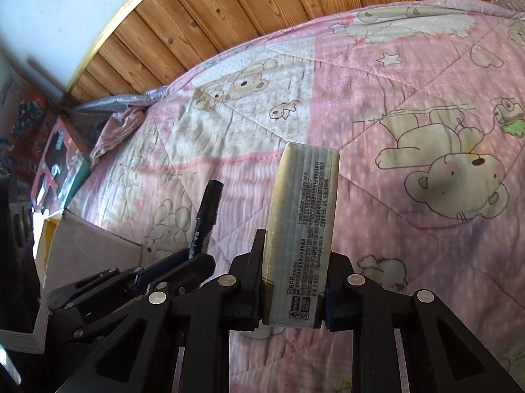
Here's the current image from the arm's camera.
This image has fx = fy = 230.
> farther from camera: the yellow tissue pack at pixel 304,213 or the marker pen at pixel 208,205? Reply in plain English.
My answer is the marker pen.
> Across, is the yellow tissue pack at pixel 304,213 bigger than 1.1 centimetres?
Yes.
